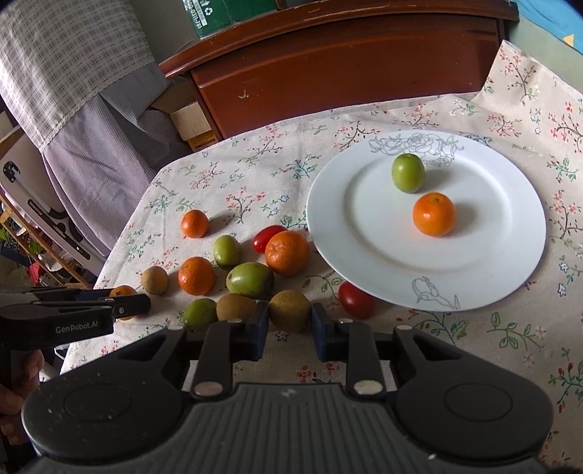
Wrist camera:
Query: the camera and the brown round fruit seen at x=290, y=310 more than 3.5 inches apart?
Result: yes
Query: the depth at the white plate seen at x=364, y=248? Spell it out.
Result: seven inches
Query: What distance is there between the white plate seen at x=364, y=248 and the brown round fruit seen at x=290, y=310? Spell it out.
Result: three inches
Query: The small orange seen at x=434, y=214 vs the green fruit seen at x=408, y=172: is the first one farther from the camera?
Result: no
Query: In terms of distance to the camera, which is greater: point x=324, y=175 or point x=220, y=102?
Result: point x=220, y=102
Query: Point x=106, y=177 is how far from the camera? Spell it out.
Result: twenty inches
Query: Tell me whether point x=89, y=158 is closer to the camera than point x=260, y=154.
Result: no
